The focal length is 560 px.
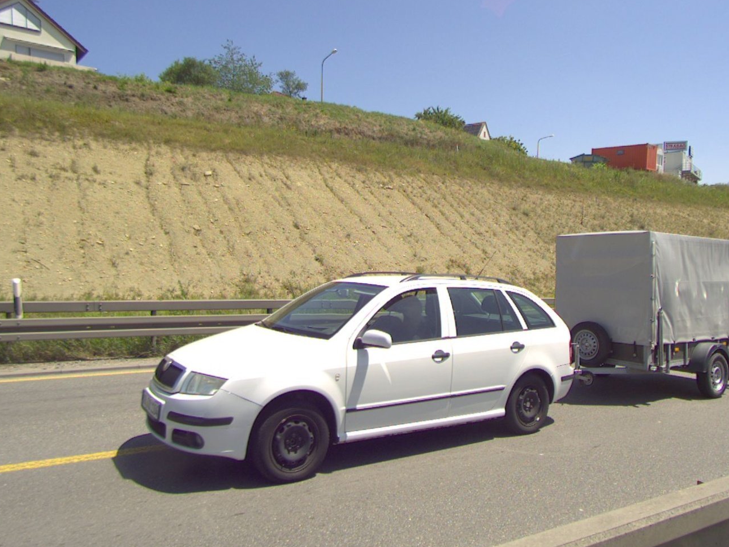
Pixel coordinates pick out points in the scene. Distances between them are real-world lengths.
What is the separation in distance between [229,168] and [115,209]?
5049 mm

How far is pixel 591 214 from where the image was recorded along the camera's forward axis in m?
28.4

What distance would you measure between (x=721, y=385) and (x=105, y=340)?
9.21 m

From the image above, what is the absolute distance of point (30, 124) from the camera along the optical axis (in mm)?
17369

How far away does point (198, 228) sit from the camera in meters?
15.7

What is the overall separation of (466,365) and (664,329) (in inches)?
149

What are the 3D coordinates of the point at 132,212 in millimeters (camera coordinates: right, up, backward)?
(-6364, 1601, -15303)

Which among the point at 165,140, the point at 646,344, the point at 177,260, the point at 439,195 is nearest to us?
the point at 646,344

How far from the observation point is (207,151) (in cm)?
1991

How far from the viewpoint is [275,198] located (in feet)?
61.1

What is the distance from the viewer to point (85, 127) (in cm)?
1839

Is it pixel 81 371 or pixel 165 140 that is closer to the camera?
pixel 81 371

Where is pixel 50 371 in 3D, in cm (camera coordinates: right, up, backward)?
(-424, -128, -756)

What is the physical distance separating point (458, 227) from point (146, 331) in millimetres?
14868

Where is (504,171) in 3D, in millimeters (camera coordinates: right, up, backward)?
(7353, 5126, -29075)

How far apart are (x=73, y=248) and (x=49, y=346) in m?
5.73

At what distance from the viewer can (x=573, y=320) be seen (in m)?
5.74

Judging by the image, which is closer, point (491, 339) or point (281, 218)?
point (491, 339)

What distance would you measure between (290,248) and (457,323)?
11.4 meters

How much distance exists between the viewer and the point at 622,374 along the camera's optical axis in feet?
23.0

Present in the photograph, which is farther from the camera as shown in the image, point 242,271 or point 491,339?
point 242,271

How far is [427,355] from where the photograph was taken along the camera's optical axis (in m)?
4.57

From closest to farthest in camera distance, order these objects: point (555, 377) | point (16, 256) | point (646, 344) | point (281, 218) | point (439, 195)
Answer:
1. point (555, 377)
2. point (646, 344)
3. point (16, 256)
4. point (281, 218)
5. point (439, 195)
